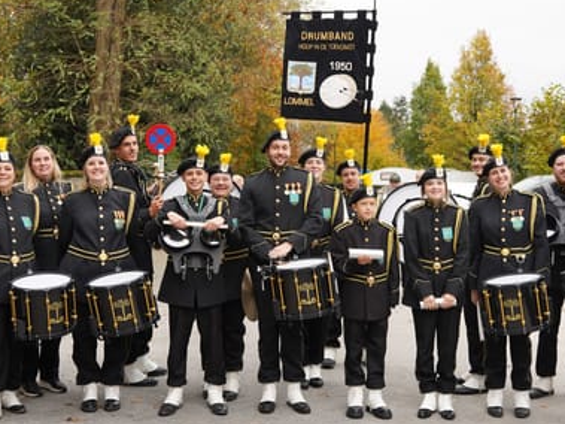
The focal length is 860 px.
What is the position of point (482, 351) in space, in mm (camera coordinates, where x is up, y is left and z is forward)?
(-1230, -1763, 7578)

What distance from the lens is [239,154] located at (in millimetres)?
38685

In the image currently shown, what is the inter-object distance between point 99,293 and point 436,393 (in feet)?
8.79

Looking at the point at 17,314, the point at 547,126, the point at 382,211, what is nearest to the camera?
the point at 17,314

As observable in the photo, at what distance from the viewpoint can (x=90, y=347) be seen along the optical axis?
682 cm

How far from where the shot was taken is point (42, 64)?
862 inches

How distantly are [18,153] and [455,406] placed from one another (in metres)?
18.9

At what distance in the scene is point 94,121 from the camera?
20.0 meters

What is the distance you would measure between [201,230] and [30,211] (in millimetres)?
1332

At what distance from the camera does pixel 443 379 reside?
6.58 m

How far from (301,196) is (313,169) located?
1454mm

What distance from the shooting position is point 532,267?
6689 millimetres

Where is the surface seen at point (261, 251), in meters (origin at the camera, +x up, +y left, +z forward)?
(-0.30, 0.16, 6.63)

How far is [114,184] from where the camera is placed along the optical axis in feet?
24.2

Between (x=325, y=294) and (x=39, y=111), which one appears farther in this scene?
(x=39, y=111)

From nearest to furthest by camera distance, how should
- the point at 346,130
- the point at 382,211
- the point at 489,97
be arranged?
the point at 382,211
the point at 346,130
the point at 489,97

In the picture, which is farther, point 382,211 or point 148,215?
point 382,211

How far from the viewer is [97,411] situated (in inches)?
264

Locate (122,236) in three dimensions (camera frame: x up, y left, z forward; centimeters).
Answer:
(-20, 126, 685)

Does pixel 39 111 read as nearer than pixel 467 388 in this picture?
No

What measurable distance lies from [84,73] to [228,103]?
463 centimetres

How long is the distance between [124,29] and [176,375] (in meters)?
15.5

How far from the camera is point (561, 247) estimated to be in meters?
7.16
